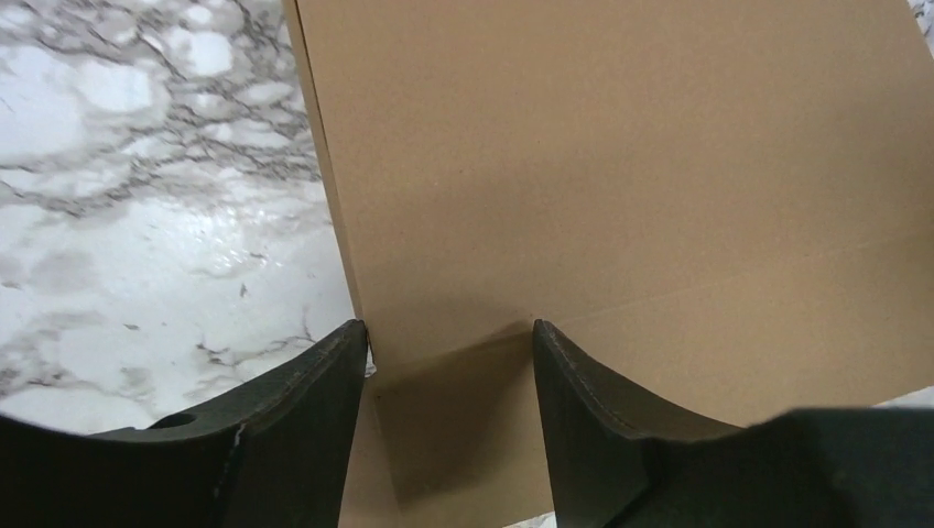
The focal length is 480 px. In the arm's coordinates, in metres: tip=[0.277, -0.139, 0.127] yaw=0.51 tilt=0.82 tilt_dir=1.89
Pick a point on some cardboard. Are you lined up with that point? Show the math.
Cardboard: at (630, 169)
Going straight down, the gripper lands at: (439, 320)
Gap right in the image ≈ 0.071 m
Gap up in the image ≈ 0.054 m
Image right, in the arm's axes = (cos(yaw), sin(yaw)) = (cos(0.51), sin(0.51)) = (0.873, 0.488)
Image up, in the arm's axes = (-sin(yaw), cos(yaw)) = (-0.488, 0.873)
Move = gap right × image right + gap up × image up = 0.071 × (0.873, 0.488) + 0.054 × (-0.488, 0.873) = (0.036, 0.082) m
Target = tip + move = (0.277, -0.139) + (0.036, 0.082) = (0.313, -0.057) m
Length of the move = √(0.036² + 0.082²) = 0.090 m
Lined up (within 0.02 m)? 0.090 ≥ 0.02, so no
